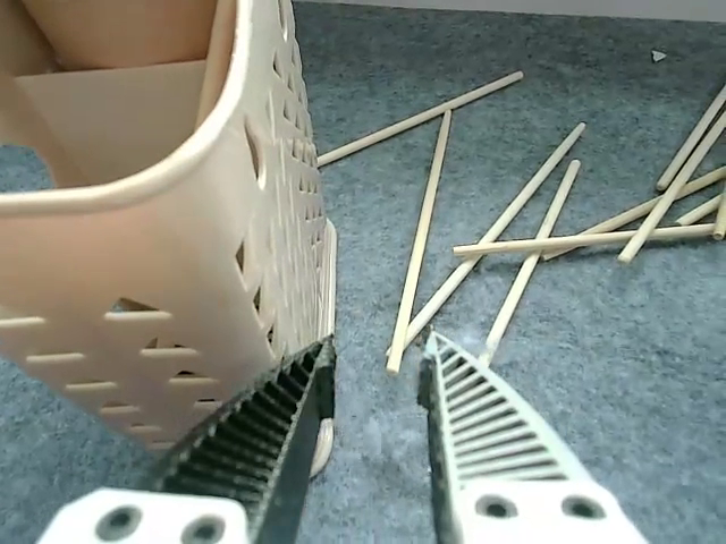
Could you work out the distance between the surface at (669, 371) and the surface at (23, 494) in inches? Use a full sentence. The Euclidean distance from the surface at (669, 371) to the surface at (23, 494) measures 10.9 inches.
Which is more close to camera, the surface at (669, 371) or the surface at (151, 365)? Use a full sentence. Looking at the surface at (669, 371) and the surface at (151, 365), the camera sits closer to the surface at (151, 365).
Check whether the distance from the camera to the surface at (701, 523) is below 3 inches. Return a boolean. False
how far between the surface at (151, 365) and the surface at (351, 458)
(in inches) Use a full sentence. In the real scene, the surface at (151, 365) and the surface at (351, 458) are separated by 4.1 inches, point to point.
